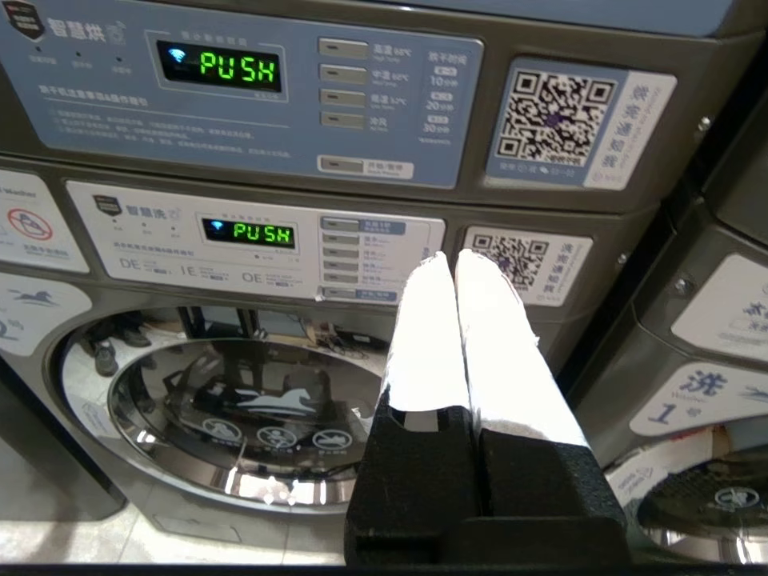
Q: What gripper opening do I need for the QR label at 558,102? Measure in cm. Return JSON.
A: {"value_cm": 6.3}
